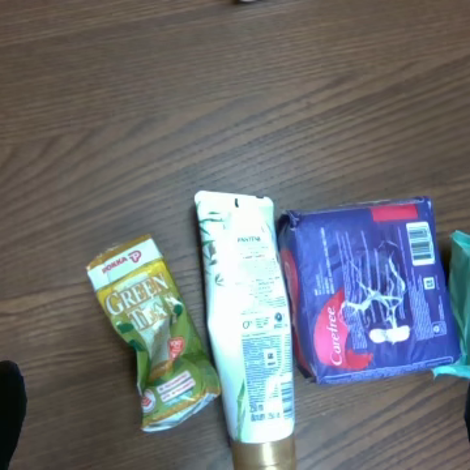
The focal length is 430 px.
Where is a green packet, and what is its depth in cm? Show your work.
Pixel: (178, 384)
Edges: (123, 244), (185, 418)
Apparent size = √((185 − 123)² + (418 − 244)²) = 185 px
Actual size ≈ 12.8 cm
Depth = focal length × actual size ÷ apparent size = 430 × 12.8 ÷ 185 = 29.8 cm
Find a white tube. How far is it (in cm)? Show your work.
Pixel: (244, 280)
Edges: (210, 333), (289, 325)
Apparent size = √((289 − 210)² + (333 − 325)²) = 79 px
Actual size ≈ 6.0 cm
Depth = focal length × actual size ÷ apparent size = 430 × 6.0 ÷ 79 = 32.7 cm
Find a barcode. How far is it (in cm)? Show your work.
Pixel: (422, 246)
Edges: (417, 223), (424, 264)
Apparent size = √((424 − 417)² + (264 − 223)²) = 42 px
Actual size ≈ 3.2 cm
Depth = focal length × actual size ÷ apparent size = 430 × 3.2 ÷ 42 = 32.8 cm
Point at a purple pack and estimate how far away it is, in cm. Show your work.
Pixel: (375, 332)
Edges: (355, 207), (382, 376)
Apparent size = √((382 − 355)² + (376 − 207)²) = 171 px
Actual size ≈ 12.5 cm
Depth = focal length × actual size ÷ apparent size = 430 × 12.5 ÷ 171 = 31.4 cm
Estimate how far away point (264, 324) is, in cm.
31.6
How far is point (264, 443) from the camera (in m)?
0.30
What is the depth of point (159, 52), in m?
0.38
